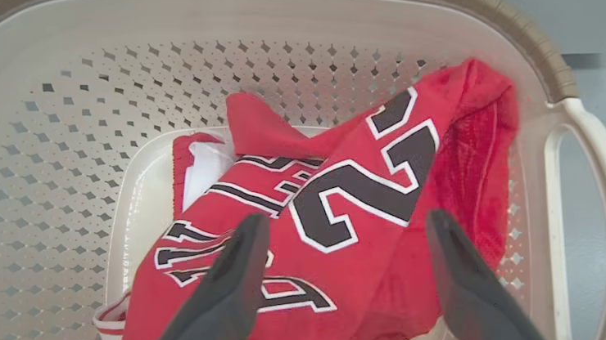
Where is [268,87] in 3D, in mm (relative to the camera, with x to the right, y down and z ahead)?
(-21, -50, 249)

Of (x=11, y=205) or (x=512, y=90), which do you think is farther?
(x=11, y=205)

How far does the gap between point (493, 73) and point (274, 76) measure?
0.125 metres

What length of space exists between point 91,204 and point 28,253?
0.146 feet

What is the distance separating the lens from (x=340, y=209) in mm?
152

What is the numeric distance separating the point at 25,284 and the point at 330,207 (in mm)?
195

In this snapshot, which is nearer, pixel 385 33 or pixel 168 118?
pixel 385 33

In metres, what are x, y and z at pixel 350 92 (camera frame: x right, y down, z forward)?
(0.029, -0.046, 0.239)

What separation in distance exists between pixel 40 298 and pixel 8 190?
0.064 metres

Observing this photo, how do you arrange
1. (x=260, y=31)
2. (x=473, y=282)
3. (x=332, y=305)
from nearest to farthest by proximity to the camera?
(x=473, y=282)
(x=332, y=305)
(x=260, y=31)

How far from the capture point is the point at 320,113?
264 millimetres

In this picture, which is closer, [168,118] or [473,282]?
[473,282]

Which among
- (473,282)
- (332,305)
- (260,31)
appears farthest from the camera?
(260,31)

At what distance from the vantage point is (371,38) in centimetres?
19.6

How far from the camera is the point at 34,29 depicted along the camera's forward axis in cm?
20.5

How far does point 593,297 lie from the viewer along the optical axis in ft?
0.830

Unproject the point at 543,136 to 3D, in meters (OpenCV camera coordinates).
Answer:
(0.087, -0.012, 0.138)

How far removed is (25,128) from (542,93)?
0.866 ft

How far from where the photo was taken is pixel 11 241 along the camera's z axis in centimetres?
23.5

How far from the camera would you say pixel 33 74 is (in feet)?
0.743

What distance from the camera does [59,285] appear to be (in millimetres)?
250

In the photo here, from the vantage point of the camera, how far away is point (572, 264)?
0.260 m

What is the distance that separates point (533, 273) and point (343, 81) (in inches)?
5.65
